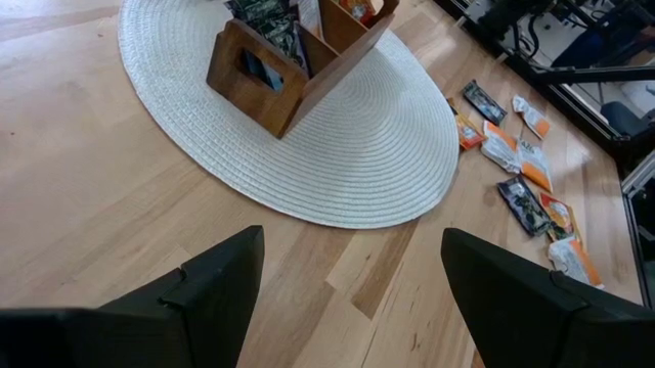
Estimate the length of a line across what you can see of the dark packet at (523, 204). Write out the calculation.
Actual span ≈ 7.3 cm
Opposite edges: (507, 181), (543, 232)
Apparent span = √((543 − 507)² + (232 − 181)²) = 62 px
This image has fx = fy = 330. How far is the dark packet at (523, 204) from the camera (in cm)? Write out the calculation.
Distance = focal length × actual span / apparent span = 330 × 7.3 / 62 = 38.9 cm
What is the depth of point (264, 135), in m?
0.278
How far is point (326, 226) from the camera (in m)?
0.262
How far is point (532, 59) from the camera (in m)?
0.663
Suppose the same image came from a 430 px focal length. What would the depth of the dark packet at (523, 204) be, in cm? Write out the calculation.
Distance = focal length × actual span / apparent span = 430 × 7.3 / 62 = 50.6 cm
